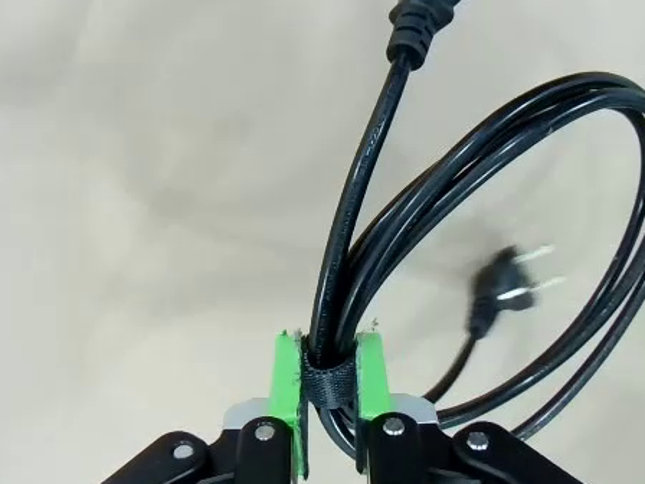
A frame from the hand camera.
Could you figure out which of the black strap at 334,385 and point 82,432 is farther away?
Point 82,432.

